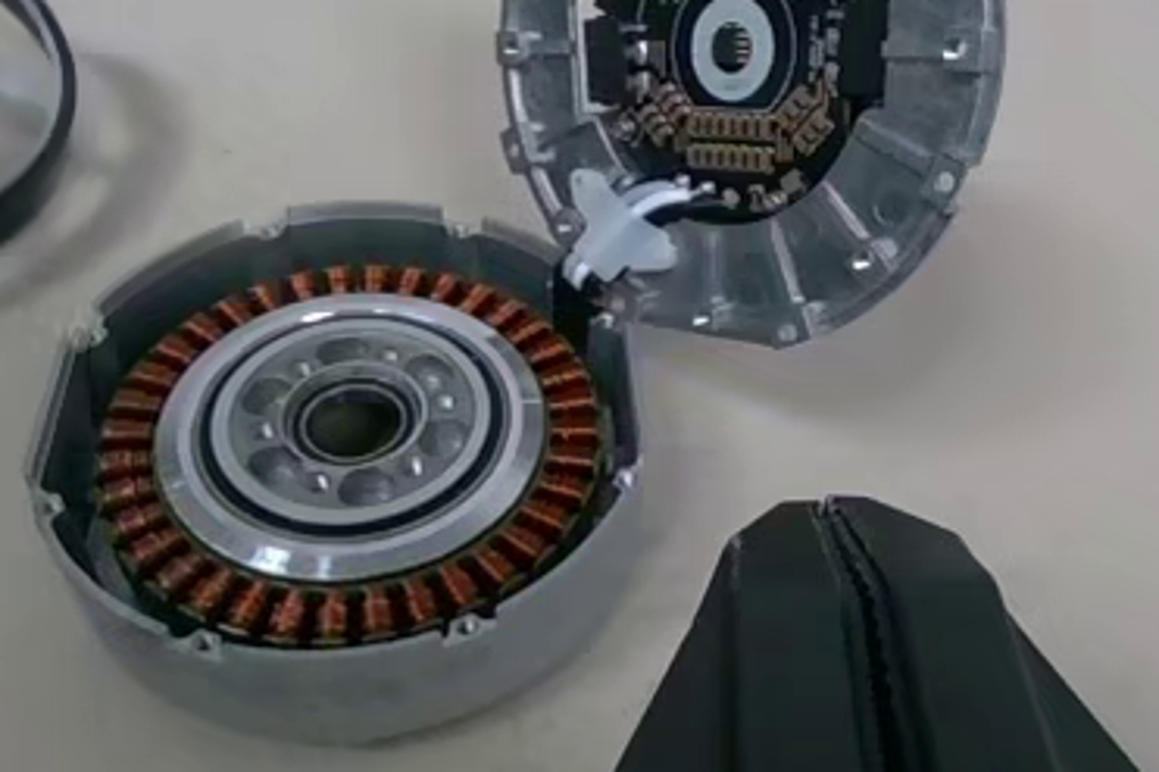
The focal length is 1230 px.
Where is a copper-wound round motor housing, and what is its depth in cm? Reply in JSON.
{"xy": [338, 448], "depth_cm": 19.3}
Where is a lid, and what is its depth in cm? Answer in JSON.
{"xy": [748, 35], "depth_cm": 18.7}
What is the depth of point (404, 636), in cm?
17.2
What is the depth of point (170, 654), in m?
0.17
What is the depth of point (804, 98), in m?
0.18
